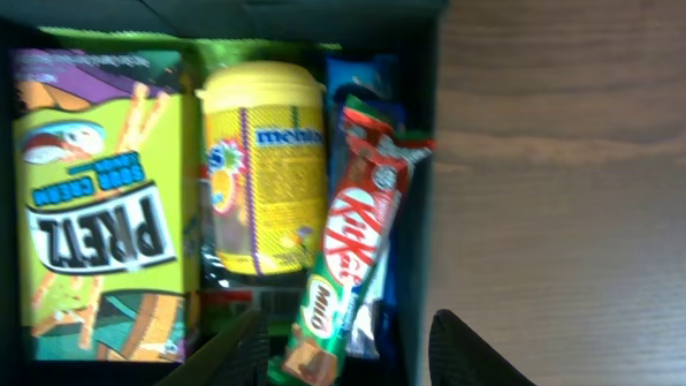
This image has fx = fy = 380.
farther target (the spot at pixel <551, 42>, the spot at pixel <414, 221>) = The spot at pixel <551, 42>
closer: the spot at pixel <607, 25> or the spot at pixel <31, 209> = The spot at pixel <31, 209>
the spot at pixel <512, 282> distance from lens = 24.8 centimetres
